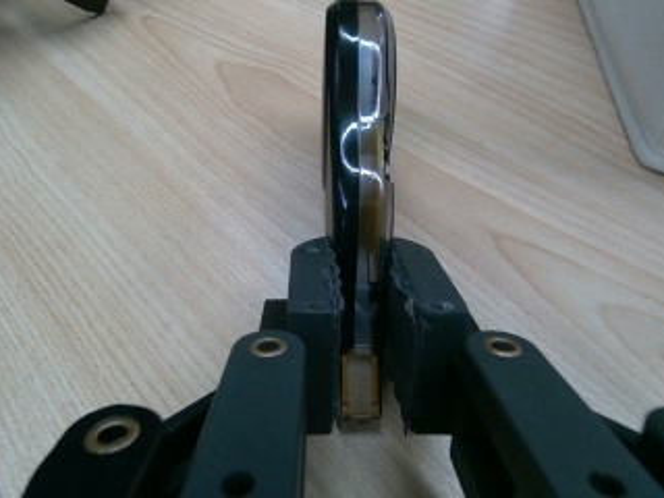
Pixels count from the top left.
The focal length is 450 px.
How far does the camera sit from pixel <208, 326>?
0.115 m
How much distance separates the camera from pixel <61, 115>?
0.170 m
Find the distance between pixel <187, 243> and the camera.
0.131 m
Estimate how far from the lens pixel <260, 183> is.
0.142 m
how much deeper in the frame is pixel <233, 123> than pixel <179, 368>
0.050 m
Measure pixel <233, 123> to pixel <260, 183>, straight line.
0.032 m
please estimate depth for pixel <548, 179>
0.135 m
